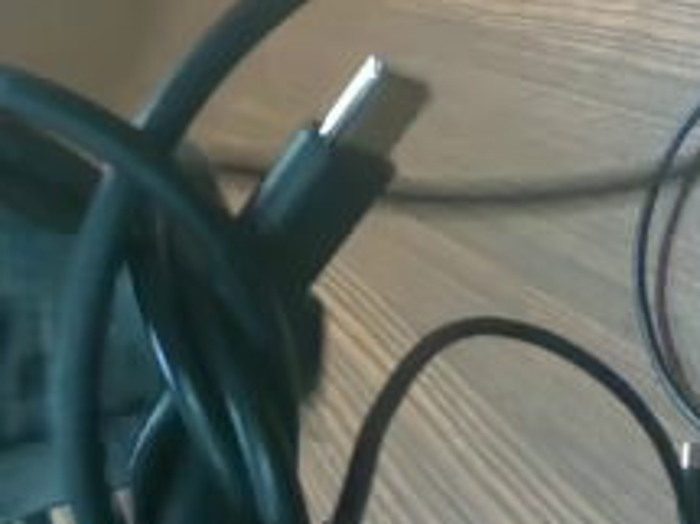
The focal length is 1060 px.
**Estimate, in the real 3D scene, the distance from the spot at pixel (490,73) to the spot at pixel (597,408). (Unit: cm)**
15.1 cm or so.

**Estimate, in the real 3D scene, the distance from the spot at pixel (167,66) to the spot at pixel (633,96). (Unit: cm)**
52.6 cm or so.

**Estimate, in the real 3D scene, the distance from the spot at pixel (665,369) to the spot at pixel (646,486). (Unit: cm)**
3.2 cm or so.

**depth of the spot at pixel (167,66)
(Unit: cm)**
Close to 79.9 cm.

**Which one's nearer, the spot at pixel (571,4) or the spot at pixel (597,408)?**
The spot at pixel (597,408) is the nearer one.

